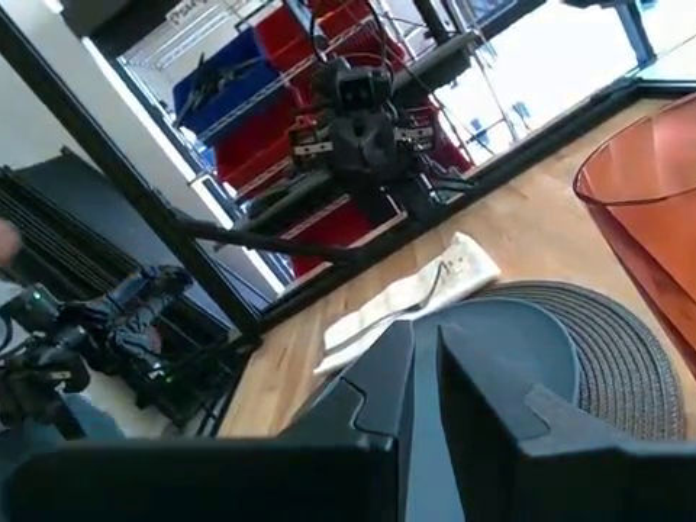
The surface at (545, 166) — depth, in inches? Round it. 27 inches
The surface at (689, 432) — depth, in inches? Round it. 9 inches
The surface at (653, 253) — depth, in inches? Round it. 6 inches
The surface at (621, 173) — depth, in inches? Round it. 8 inches
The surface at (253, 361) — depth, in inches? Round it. 28 inches
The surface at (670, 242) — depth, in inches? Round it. 6 inches
